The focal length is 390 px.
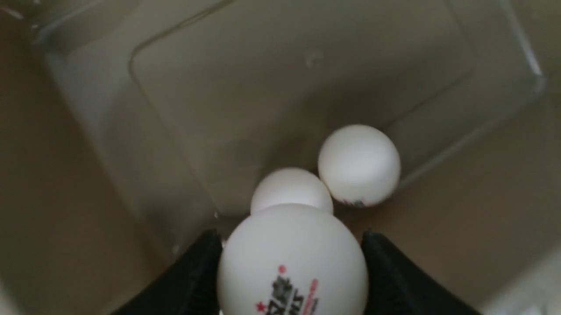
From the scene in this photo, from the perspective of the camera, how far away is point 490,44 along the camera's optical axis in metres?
0.226

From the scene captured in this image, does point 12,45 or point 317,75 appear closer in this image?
point 12,45

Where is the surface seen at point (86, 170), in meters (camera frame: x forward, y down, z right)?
(0.176, 0.004, -0.087)

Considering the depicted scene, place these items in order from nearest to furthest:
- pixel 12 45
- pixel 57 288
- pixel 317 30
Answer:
pixel 57 288 < pixel 12 45 < pixel 317 30

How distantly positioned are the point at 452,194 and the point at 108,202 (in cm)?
16.4

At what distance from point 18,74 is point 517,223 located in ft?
0.695

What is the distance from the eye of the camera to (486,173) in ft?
0.649

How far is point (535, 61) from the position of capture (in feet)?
0.763

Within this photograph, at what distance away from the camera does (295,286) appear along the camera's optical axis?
0.088 metres

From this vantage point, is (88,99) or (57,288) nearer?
(57,288)

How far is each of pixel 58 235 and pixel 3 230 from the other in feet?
0.078

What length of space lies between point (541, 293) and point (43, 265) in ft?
0.541

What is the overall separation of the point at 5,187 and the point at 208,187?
85 millimetres

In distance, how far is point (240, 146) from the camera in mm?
198

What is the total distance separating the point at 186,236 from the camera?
19.4 cm

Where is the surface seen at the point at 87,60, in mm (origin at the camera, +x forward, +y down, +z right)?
(184, -47, -90)

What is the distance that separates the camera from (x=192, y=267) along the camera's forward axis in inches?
3.64

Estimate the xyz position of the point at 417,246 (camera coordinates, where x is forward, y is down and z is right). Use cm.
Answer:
(17.5, 3.7, 6.0)

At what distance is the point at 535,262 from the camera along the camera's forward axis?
0.462 ft

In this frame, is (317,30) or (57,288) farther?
(317,30)

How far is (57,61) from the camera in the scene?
0.595 ft

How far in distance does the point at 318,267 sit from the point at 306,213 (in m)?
0.017

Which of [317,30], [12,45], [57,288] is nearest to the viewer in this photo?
[57,288]
